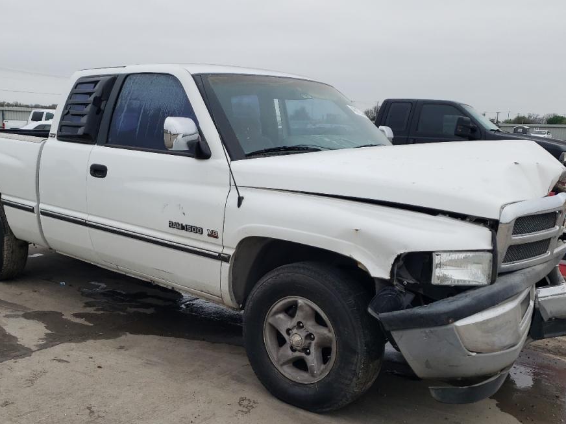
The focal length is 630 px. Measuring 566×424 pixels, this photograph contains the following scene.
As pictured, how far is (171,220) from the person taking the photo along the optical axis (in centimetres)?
410

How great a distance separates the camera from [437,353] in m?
2.97

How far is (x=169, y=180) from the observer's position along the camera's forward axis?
4134 millimetres

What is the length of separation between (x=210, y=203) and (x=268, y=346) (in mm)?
947

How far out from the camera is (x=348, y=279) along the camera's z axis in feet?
11.1

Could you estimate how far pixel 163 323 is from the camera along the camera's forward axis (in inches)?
200

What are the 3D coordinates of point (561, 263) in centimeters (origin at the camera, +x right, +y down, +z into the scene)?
(294, 55, 681)

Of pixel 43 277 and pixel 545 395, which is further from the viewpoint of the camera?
pixel 43 277

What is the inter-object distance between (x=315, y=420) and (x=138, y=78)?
9.14ft

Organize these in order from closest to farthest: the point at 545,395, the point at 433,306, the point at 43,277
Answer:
the point at 433,306, the point at 545,395, the point at 43,277

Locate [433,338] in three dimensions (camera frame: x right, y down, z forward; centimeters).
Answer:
(71, 59, 295)

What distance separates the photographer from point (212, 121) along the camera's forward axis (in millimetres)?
3974

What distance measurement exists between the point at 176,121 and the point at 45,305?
2.61 meters

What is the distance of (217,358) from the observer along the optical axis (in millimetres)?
4334

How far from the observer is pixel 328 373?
11.0ft

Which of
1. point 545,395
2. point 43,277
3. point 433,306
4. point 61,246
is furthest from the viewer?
point 43,277

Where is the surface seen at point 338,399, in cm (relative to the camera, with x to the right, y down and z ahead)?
(30, 101, 334)

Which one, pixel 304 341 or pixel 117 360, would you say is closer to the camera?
pixel 304 341

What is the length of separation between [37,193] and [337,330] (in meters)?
3.15

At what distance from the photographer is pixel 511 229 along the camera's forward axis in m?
3.06

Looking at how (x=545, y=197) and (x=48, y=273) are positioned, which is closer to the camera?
(x=545, y=197)

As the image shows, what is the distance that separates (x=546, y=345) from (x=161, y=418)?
3153mm

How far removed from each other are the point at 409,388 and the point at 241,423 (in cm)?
123
